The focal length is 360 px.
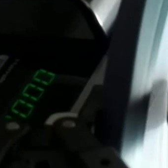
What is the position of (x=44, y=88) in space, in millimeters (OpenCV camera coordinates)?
(-22, 2, 202)

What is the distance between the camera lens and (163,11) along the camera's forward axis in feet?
0.516

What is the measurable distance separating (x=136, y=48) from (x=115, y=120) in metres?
0.030

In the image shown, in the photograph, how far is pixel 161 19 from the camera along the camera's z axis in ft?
0.512

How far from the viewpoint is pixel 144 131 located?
0.507 feet

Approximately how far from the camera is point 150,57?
152mm

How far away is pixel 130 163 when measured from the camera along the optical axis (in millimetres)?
146

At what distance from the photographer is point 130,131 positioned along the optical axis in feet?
0.475

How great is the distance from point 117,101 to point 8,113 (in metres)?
0.076

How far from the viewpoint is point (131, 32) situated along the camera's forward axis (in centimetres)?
14.8

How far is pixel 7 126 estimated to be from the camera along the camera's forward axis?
11.9cm

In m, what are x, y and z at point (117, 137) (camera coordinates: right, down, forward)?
(0.013, 0.021, 0.142)

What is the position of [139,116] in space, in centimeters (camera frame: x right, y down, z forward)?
(2.3, 1.3, 14.9)

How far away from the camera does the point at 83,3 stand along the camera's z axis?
19.0 centimetres
